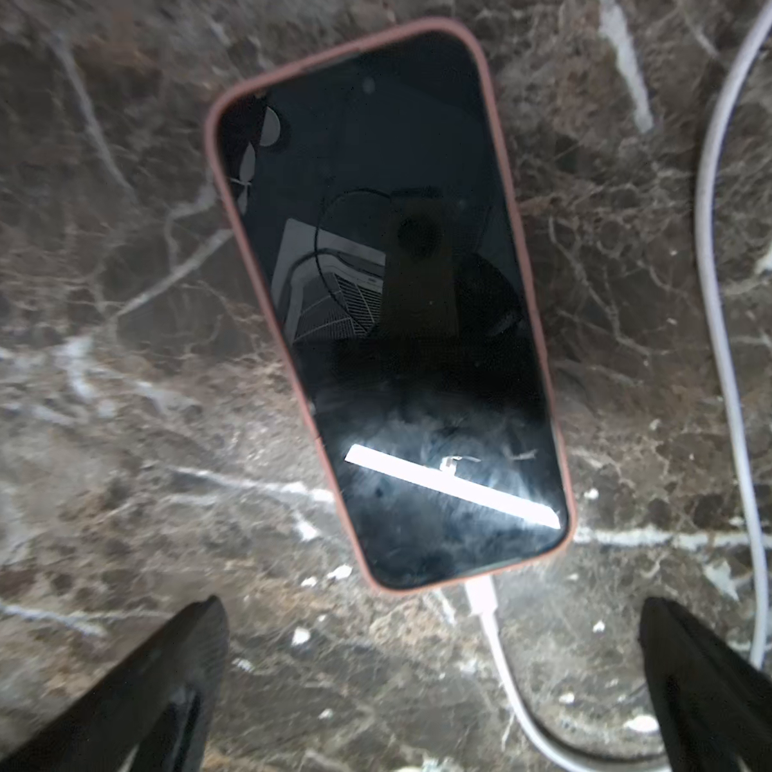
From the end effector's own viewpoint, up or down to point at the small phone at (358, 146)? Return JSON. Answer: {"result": "up"}
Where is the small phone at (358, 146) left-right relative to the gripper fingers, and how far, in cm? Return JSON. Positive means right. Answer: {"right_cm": -1.9}
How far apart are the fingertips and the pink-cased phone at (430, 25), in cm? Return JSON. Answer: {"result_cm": 13.2}
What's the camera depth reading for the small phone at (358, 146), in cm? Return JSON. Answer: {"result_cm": 11.3}
